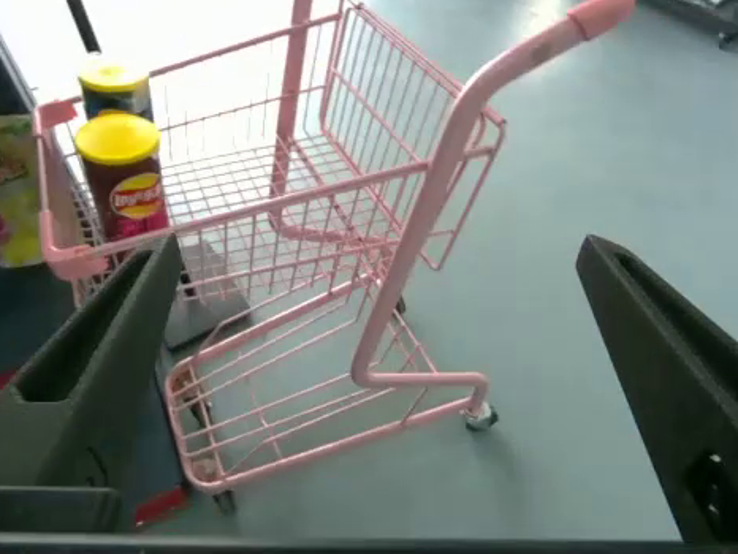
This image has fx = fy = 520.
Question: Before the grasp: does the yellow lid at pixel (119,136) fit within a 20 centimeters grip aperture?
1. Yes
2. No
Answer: 1.

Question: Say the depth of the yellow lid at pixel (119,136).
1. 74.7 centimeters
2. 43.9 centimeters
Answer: 2.

